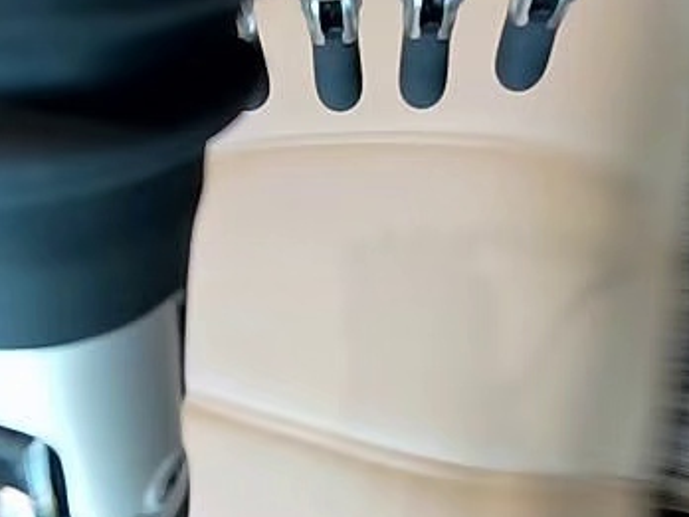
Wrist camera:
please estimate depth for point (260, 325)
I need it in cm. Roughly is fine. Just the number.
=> 41
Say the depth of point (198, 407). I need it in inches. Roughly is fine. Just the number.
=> 16
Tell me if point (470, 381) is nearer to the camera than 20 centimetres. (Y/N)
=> N
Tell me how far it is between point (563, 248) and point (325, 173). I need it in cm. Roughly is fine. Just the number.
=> 15
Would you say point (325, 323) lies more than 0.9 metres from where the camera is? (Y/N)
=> N
